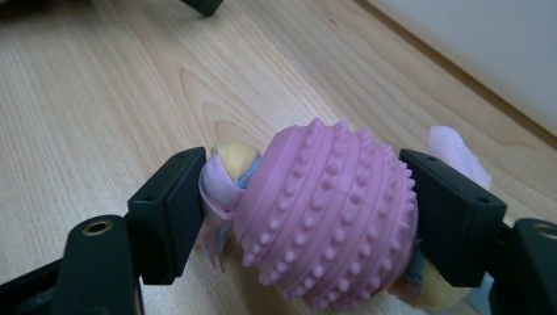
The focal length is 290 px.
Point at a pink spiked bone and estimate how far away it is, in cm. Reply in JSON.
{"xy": [323, 213], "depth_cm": 6.8}
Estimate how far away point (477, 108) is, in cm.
16.3
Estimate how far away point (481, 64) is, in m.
0.155
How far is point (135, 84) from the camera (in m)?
0.167
